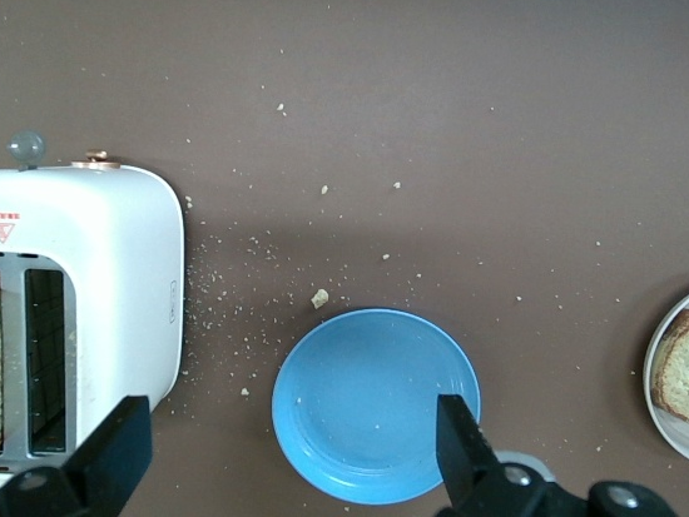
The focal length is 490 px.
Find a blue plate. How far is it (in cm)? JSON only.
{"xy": [360, 384], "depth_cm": 47.4}
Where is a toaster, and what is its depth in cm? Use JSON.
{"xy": [84, 238], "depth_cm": 30.3}
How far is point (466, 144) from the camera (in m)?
0.451
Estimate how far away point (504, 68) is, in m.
0.442
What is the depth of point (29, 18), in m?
0.438
